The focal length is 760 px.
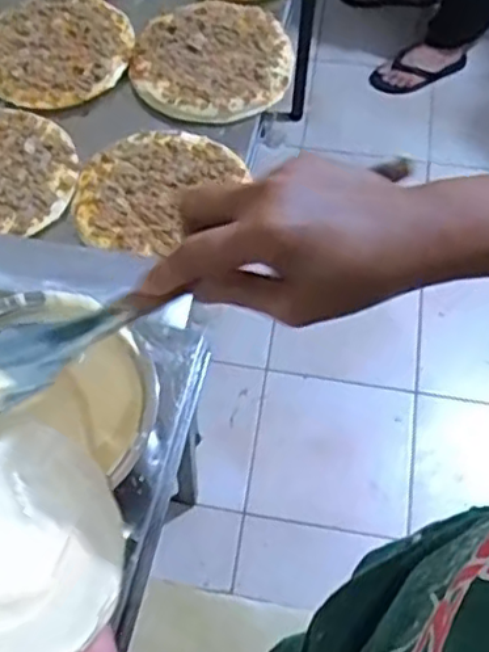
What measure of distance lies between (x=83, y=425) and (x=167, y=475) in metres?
0.088

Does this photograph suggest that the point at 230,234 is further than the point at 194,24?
No

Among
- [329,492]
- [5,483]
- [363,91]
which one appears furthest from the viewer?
[363,91]

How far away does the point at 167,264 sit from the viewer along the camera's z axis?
0.384 m

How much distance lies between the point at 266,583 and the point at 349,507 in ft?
0.705

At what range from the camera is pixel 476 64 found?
2.075m

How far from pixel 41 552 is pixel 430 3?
212.1 cm

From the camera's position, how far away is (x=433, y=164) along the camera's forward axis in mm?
1962

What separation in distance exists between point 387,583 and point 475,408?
3.678ft

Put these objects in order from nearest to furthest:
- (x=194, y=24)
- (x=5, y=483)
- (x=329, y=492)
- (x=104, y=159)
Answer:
(x=5, y=483) < (x=104, y=159) < (x=194, y=24) < (x=329, y=492)

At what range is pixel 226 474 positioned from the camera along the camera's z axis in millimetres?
1467

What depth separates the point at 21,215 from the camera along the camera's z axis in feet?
2.829

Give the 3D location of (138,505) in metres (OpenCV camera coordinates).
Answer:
(-0.090, 0.152, 0.633)

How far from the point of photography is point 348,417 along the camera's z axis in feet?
5.065

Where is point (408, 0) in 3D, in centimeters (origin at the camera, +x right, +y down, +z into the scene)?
(46.1, -92.0, 219.6)

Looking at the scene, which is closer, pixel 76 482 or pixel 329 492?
pixel 76 482

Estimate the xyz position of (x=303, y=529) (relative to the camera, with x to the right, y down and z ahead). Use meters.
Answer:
(0.111, 0.387, 1.443)

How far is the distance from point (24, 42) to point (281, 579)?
100.9 cm

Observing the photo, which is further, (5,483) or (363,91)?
(363,91)

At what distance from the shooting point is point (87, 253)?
79.3 cm

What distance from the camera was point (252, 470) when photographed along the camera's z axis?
1.484 metres

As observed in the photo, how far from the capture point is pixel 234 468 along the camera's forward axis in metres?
1.475

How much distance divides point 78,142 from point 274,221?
26.97 inches
